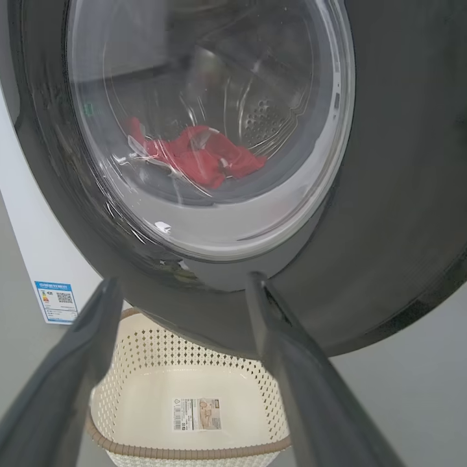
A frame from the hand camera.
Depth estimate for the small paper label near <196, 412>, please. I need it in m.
0.495 m
